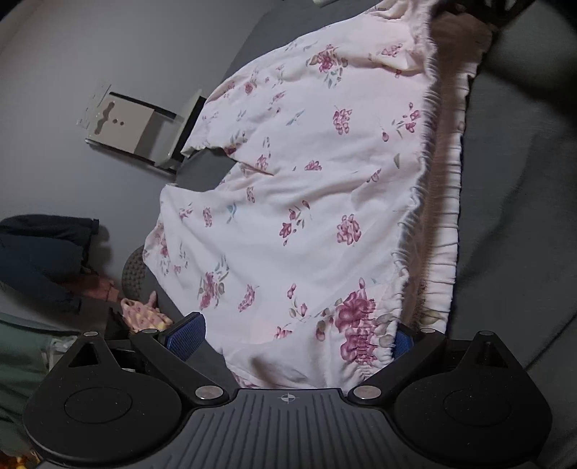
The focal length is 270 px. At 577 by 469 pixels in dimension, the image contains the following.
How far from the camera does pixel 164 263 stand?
1.427ft

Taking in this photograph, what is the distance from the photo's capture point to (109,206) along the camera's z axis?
1379mm

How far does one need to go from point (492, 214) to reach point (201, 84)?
1952 millimetres

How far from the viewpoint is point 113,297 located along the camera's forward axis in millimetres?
1191

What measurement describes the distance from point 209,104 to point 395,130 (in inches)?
22.18

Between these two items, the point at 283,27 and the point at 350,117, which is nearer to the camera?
the point at 350,117

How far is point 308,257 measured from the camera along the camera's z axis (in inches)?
9.36

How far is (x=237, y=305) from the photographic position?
0.288m

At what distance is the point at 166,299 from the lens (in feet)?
1.582

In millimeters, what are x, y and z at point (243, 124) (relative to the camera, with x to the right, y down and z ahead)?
(-75, -209, 412)

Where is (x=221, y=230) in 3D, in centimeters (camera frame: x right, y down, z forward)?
(-9.0, -2.6, 35.3)

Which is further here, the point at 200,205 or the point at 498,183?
the point at 200,205

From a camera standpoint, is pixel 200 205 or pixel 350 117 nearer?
pixel 350 117

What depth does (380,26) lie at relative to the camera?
0.232 meters

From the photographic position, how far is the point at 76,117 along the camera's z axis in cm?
110.3

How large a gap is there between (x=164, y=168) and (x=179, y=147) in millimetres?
273

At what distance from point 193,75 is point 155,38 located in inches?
16.86

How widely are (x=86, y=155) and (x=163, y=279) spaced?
141.3 centimetres

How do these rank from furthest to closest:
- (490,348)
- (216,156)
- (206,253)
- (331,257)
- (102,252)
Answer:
(102,252) → (216,156) → (206,253) → (331,257) → (490,348)

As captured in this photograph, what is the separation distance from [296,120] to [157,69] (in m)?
1.706

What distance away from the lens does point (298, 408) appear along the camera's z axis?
5.6 cm

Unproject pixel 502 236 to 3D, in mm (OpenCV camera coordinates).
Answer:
(132, -8, 127)

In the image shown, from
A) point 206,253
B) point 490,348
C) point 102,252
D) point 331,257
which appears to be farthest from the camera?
point 102,252
